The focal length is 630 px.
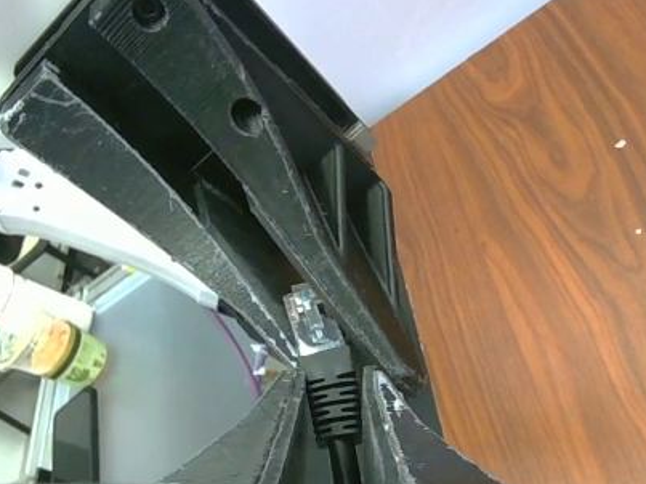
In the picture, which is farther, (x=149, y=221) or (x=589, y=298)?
(x=589, y=298)

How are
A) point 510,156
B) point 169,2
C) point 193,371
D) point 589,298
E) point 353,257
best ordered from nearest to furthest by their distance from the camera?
1. point 169,2
2. point 353,257
3. point 589,298
4. point 510,156
5. point 193,371

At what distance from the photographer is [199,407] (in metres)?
0.68

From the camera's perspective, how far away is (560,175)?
1.759 feet

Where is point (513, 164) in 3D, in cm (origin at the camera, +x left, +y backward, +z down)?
(-17.4, -57.7, -7.0)

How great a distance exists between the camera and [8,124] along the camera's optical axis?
6.37 inches

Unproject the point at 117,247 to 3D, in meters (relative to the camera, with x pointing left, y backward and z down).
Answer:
(0.152, -0.474, 0.005)

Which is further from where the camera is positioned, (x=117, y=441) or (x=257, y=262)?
(x=117, y=441)

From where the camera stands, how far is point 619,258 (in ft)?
1.51

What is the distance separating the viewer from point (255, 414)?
106 millimetres

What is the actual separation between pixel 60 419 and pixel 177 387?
226 mm

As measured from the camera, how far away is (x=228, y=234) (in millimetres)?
172

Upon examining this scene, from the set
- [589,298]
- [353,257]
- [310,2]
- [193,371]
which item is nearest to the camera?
[353,257]

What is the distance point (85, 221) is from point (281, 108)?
0.33m

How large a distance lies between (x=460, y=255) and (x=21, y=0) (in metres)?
0.45

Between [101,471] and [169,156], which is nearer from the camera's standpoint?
[169,156]

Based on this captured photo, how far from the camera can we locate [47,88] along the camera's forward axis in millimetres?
159

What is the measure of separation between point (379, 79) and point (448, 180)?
0.593 ft

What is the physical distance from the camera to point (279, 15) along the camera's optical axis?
680mm

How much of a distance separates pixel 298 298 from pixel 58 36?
0.09 meters

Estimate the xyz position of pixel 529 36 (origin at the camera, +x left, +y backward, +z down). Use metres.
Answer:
(-0.210, -0.652, -0.208)

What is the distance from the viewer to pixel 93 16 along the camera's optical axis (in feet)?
0.50

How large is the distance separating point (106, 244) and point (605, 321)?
36.9cm
